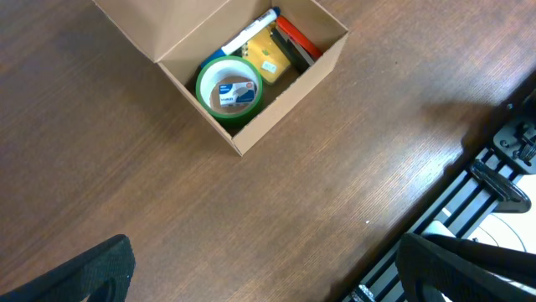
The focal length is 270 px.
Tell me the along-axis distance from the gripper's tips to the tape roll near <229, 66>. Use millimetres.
327 millimetres.
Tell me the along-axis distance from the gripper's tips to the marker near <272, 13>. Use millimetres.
362 millimetres.
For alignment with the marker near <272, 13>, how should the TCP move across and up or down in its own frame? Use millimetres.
5 millimetres to the right and 78 millimetres up.
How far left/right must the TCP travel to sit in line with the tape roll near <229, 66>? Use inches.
2.2 inches to the left.
